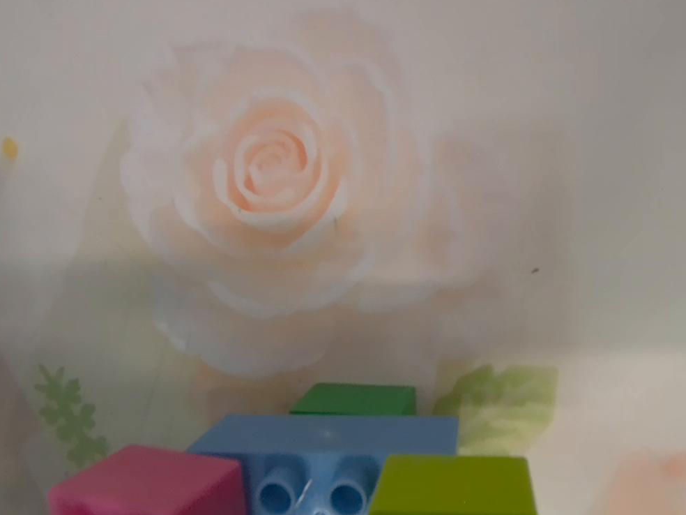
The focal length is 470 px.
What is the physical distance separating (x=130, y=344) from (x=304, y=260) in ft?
0.228

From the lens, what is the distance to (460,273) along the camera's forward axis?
0.134 metres

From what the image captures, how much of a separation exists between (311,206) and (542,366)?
0.271ft

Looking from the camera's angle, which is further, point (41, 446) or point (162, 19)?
point (41, 446)

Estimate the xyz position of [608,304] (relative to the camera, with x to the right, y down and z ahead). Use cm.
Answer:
(7.5, 1.2, 11.9)

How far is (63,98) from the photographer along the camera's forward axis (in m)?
0.174

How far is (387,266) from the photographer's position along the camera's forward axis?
14.2 centimetres

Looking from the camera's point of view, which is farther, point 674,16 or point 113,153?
point 113,153

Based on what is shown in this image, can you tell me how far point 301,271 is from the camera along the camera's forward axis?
5.99 inches

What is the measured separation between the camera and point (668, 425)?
11.6 cm

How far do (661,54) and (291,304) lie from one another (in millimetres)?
125

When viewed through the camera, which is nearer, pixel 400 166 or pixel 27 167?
pixel 400 166

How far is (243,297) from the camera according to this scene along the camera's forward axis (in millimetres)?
160

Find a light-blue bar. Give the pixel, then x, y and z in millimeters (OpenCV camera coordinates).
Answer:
[318,453], at (-5, 46, 118)

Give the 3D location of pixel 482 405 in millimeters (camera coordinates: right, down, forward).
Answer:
(43, 43, 136)

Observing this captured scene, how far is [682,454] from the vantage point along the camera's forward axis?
0.116 meters

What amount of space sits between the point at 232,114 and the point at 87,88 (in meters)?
0.048

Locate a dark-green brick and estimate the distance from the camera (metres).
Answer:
(354, 401), 0.141 metres

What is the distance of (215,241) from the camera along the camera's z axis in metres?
0.161
